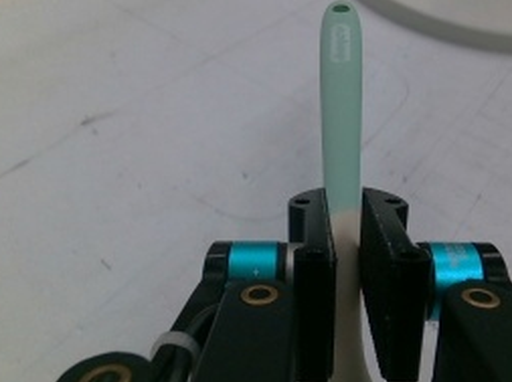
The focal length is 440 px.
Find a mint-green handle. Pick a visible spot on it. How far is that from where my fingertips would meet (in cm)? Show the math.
Where the fingertips would meet: at (339, 235), depth ≈ 11.4 cm
Mint-green handle: at (340, 27), depth ≈ 12.4 cm
Ahead = object depth - fingertip depth = 12.4 - 11.4 = 1.0 cm
Right of the fingertips ≈ 0.2 cm
Down from the fingertips ≈ -5.8 cm
Total distance = √(ahead² + right² + down²) = √(1.0² + 0.2² + (-5.8)²) = 5.9 cm
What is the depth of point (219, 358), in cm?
5.7
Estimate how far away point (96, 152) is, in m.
0.188
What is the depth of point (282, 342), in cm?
6.0
